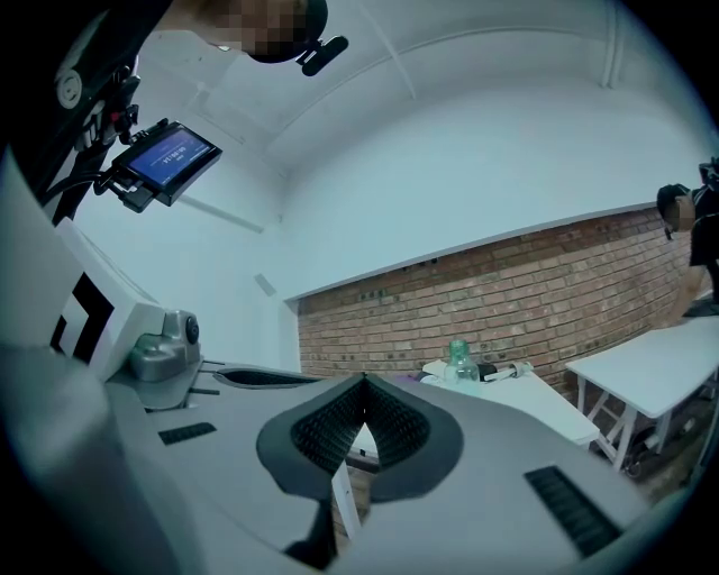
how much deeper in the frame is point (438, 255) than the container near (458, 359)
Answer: From the camera, point (438, 255) is more distant than the container near (458, 359) by 0.332 m.
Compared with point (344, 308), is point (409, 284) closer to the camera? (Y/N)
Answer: Y.
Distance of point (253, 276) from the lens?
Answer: The camera sees point (253, 276) at a depth of 1.296 m.
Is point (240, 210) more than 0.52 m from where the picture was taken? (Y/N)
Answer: Y.
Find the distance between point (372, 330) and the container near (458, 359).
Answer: The vector from point (372, 330) to the container near (458, 359) has a length of 0.609 m.
